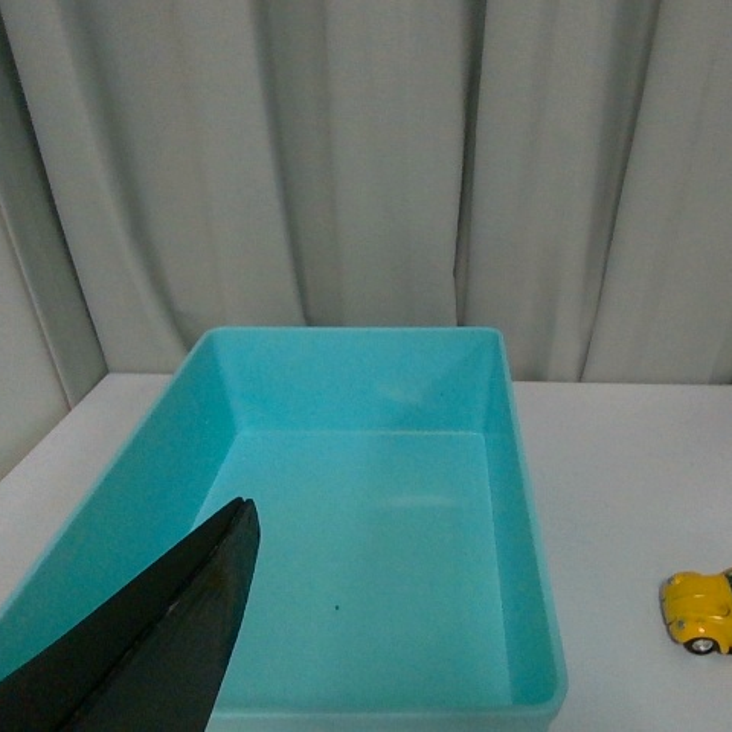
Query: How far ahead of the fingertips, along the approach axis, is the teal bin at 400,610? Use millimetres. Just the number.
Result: 174
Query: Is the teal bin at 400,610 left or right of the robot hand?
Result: left
